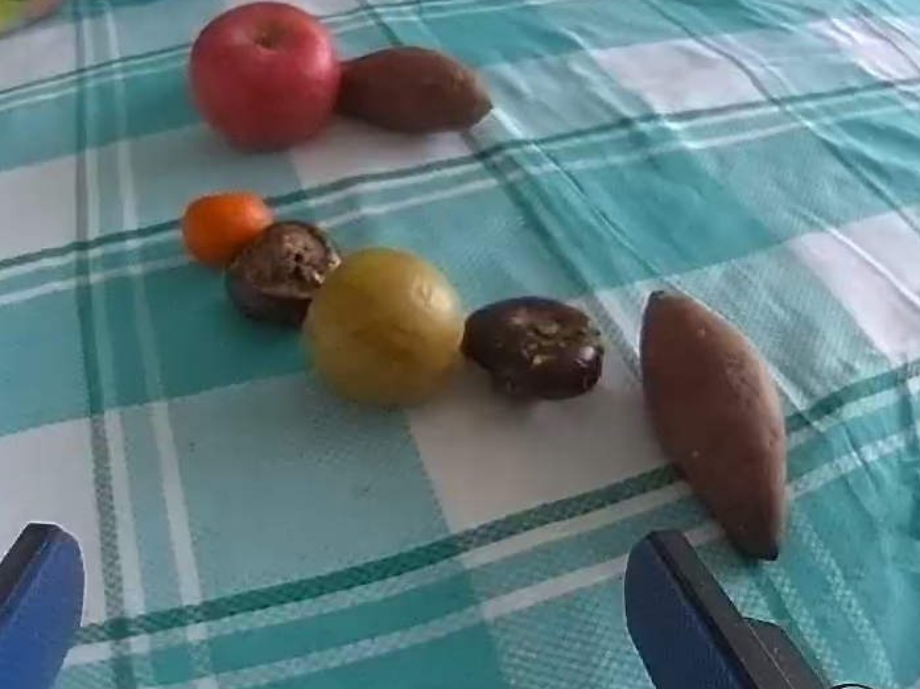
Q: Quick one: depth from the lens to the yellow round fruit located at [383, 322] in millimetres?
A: about 233 millimetres
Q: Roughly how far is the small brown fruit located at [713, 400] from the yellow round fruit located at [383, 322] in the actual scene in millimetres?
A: about 98 millimetres
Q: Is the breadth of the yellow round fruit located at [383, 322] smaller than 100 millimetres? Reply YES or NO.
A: YES
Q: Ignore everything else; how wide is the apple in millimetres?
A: about 65 millimetres
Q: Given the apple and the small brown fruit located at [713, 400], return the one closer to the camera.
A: the small brown fruit
